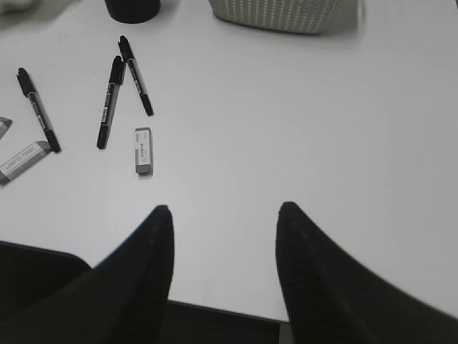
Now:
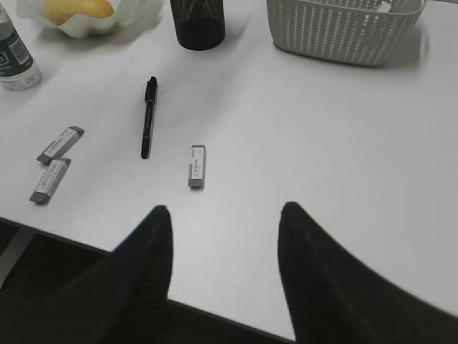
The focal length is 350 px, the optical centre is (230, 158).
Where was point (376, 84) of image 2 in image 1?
[317, 53]
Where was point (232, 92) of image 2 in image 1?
[174, 68]
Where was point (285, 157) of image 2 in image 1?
[233, 133]
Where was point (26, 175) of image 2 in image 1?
out of view
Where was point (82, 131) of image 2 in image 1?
[10, 121]
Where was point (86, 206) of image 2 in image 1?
[24, 205]
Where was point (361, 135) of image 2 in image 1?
[306, 106]
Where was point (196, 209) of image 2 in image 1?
[146, 196]
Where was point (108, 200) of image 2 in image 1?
[48, 195]
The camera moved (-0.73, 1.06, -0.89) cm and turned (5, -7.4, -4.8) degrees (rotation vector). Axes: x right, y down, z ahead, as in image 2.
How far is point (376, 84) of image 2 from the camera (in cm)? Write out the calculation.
Match in image 1: (317, 53)
Lens distortion: small
Corrected for the turn = (317, 53) rotated by (-5, 7.4, 4.8) degrees = (372, 91)
Shift in y = 91 - 84 = 7 px, too small to triangulate
Estimated depth ≈ 46.0 cm
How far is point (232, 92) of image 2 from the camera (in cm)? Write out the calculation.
Match in image 1: (174, 68)
Lens distortion: small
Corrected for the turn = (174, 68) rotated by (-5, 7.4, 4.8) degrees = (226, 98)
Shift in x = 226 - 232 = -6 px, too small to triangulate
Estimated depth ≈ 46.4 cm
